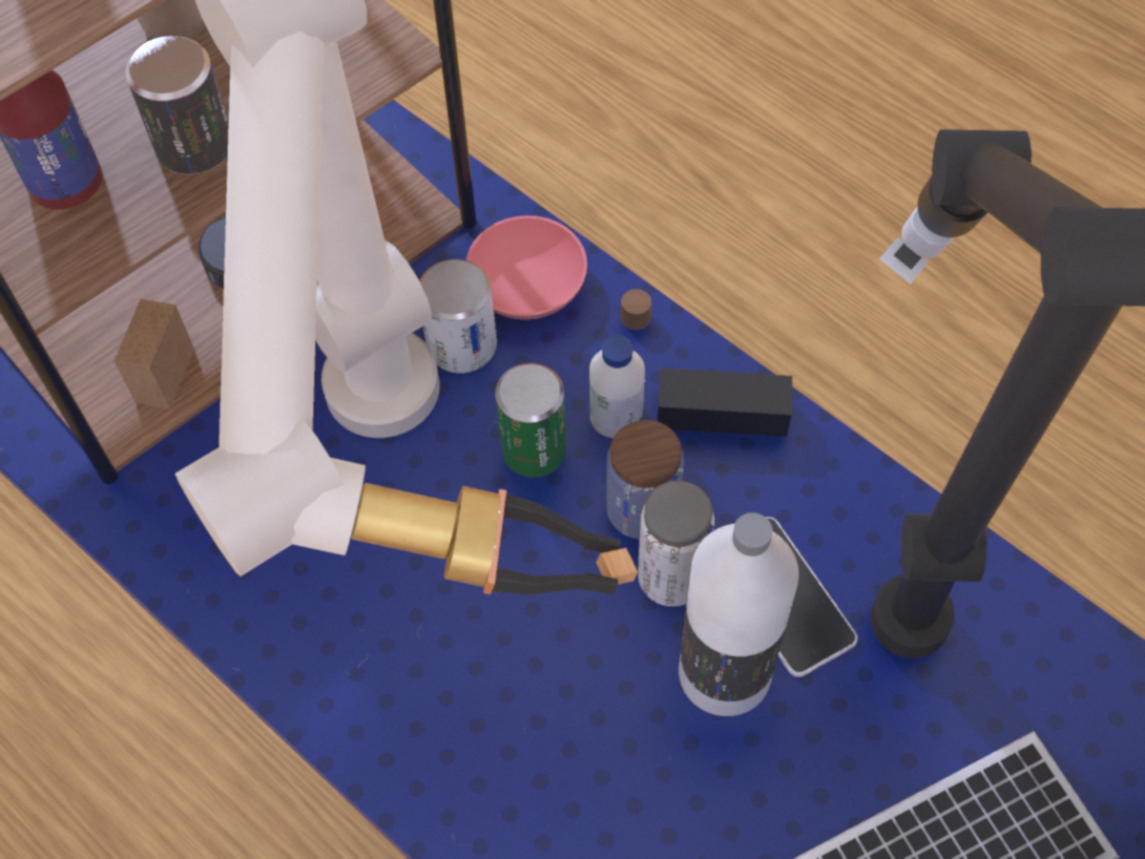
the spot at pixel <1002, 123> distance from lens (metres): 3.0
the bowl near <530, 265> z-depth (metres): 1.7
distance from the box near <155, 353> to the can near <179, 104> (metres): 0.3
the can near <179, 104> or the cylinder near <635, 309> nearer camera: can
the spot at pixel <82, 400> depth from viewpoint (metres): 1.6
